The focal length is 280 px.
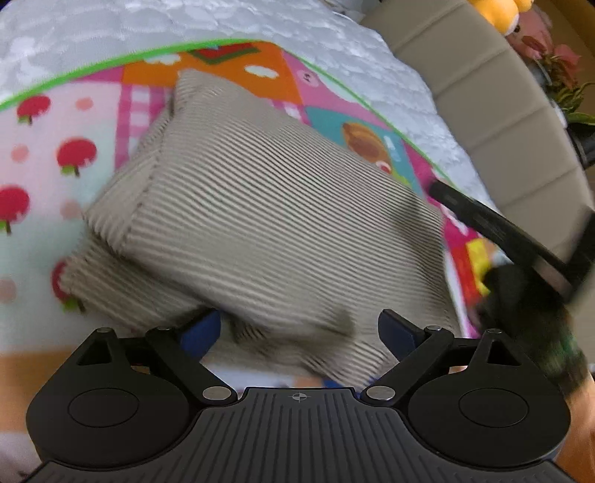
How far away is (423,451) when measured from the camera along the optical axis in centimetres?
4.0

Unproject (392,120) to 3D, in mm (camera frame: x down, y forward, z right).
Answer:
(-210, 418, 158)

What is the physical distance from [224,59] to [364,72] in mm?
315

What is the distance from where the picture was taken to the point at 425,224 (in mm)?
210

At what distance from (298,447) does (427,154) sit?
514 millimetres

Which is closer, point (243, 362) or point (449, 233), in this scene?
point (243, 362)

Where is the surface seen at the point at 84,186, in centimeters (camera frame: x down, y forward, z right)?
(-3.7, 13.3, -13.3)

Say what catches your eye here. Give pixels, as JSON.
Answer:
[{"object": "play mat", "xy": [44, 193]}, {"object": "striped garment", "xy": [282, 230]}]

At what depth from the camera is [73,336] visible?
104mm

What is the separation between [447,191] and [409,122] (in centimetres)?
32.9

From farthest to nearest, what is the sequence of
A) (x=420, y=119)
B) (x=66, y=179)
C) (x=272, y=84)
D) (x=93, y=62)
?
(x=420, y=119), (x=272, y=84), (x=93, y=62), (x=66, y=179)

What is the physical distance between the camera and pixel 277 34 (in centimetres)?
33.1

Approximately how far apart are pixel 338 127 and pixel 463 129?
1.892ft

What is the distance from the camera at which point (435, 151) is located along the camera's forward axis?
49.4 centimetres

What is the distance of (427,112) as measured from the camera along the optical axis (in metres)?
0.58

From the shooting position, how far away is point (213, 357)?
0.432 feet

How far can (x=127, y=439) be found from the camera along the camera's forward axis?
0.130ft

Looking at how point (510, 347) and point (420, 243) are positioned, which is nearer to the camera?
point (510, 347)
